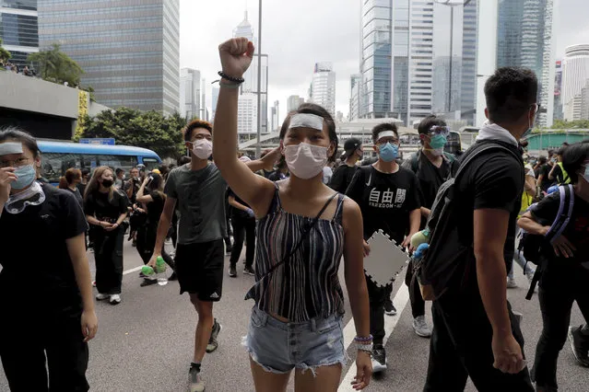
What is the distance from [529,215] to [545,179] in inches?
401

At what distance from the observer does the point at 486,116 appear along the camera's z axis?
210cm

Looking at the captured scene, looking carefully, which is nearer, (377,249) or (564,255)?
(564,255)

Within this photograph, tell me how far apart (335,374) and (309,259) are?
51cm

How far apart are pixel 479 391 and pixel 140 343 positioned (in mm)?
3344

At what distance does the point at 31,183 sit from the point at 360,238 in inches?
70.6

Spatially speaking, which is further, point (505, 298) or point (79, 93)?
point (79, 93)

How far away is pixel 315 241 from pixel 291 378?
220 cm

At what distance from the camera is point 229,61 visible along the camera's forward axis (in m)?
1.64

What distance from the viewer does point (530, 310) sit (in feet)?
16.9

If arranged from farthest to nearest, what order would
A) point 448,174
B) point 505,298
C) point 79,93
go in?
point 79,93, point 448,174, point 505,298

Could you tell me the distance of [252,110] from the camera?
54875 mm

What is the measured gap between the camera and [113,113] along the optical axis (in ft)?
154

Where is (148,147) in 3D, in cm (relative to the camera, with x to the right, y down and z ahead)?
(-1651, -548, 4950)

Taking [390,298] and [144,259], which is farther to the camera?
[144,259]

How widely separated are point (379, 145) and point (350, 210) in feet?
7.91

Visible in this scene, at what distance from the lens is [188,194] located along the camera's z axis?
149 inches

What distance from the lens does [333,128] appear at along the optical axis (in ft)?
6.87

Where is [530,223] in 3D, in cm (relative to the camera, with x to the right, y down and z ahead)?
(164, 19, 304)

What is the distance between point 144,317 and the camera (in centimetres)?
512

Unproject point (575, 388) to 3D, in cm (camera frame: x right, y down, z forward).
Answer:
(211, 145, 328)

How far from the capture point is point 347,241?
6.43ft

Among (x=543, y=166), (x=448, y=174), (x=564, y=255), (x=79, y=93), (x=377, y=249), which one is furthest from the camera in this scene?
(x=79, y=93)
